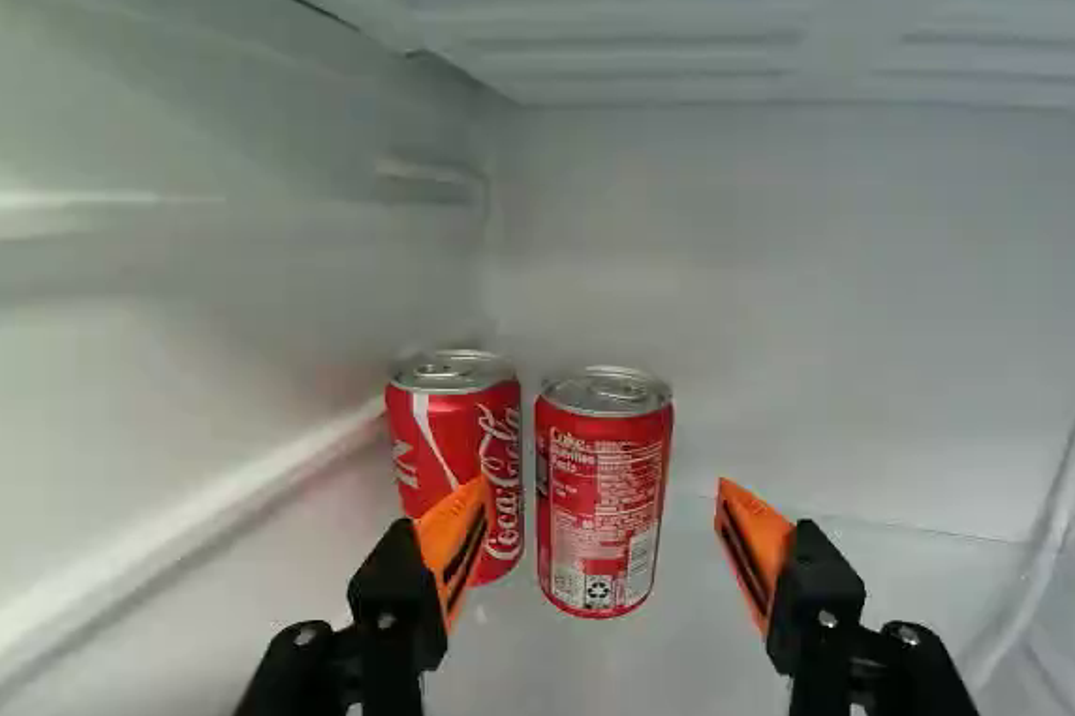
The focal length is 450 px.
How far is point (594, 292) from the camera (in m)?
0.28
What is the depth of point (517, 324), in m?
0.29
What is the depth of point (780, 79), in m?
0.19
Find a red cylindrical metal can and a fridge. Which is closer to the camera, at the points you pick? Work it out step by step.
Red cylindrical metal can: at (606, 418), depth ≈ 16.7 cm
Fridge: at (852, 188), depth ≈ 23.4 cm
Comparison: 16.7 < 23.4
Answer: red cylindrical metal can
